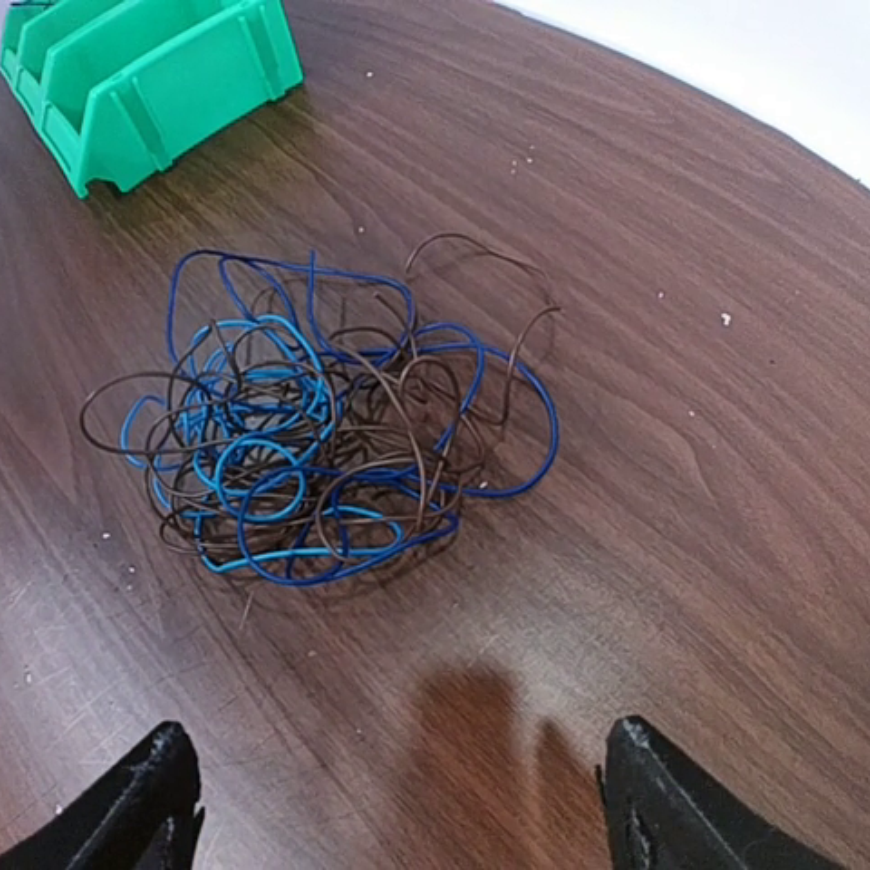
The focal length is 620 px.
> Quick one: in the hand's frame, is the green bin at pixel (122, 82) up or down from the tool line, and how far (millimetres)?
up 153
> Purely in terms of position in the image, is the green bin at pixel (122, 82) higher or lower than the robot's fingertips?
higher
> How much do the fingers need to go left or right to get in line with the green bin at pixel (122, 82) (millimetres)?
left 155
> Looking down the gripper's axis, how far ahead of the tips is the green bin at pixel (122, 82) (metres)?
0.280
